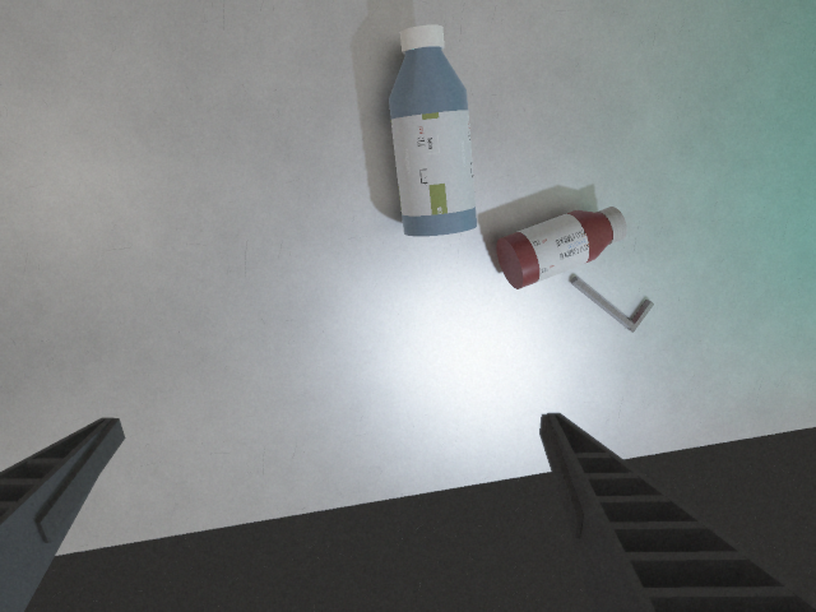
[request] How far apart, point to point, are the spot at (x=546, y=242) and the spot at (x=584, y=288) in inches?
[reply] 3.3 in
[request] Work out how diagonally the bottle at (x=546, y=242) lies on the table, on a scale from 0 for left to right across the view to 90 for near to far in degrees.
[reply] 17 degrees
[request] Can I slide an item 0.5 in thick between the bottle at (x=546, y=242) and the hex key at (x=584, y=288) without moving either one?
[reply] Yes
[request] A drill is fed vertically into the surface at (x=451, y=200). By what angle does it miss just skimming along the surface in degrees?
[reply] 86 degrees
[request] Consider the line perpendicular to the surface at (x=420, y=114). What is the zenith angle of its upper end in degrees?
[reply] 31 degrees
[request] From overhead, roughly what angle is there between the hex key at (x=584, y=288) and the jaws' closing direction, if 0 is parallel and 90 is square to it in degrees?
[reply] 37 degrees
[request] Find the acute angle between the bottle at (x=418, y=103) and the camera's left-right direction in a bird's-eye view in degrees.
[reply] 83 degrees
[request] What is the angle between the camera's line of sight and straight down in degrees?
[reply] 21 degrees
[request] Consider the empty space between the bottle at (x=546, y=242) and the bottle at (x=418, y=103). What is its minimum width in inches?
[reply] 1.2 in
